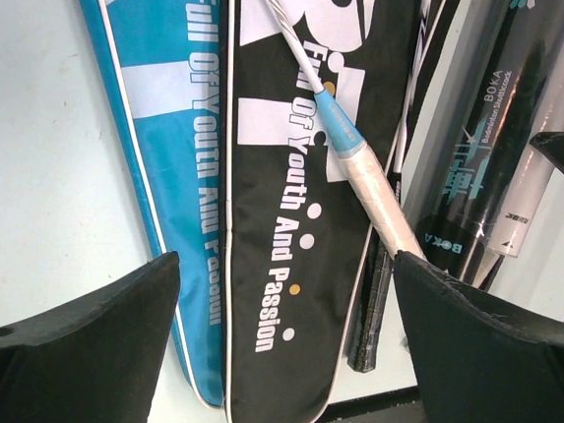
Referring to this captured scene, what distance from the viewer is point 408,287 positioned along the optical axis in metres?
0.130

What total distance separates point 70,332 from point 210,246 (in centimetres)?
18.5

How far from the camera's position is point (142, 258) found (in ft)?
0.837

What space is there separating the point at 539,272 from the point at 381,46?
19.92 inches

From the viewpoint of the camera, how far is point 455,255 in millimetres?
364

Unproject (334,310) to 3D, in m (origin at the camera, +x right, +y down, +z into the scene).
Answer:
(0.044, 0.084, 0.324)

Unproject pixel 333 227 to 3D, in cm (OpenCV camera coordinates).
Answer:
(4.0, 1.3, 29.6)

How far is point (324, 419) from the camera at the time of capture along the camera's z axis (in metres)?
0.418

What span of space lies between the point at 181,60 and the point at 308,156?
102 millimetres

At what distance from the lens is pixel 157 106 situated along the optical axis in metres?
0.222

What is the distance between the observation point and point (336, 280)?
0.316m

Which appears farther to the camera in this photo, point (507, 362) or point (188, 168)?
point (188, 168)

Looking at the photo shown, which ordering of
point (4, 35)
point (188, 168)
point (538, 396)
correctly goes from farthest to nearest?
1. point (188, 168)
2. point (4, 35)
3. point (538, 396)

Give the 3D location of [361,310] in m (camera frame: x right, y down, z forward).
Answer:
(0.079, 0.098, 0.378)

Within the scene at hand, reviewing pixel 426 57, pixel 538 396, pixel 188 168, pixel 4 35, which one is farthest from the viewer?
pixel 426 57

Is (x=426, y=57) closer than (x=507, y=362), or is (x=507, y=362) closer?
(x=507, y=362)

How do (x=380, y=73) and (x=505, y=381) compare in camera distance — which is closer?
(x=505, y=381)

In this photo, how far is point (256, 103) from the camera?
0.239 meters

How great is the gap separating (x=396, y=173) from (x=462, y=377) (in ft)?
0.838

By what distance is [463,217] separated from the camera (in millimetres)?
361

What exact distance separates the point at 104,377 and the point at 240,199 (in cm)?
16.8

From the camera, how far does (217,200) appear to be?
255 millimetres

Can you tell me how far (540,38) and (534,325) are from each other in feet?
1.162
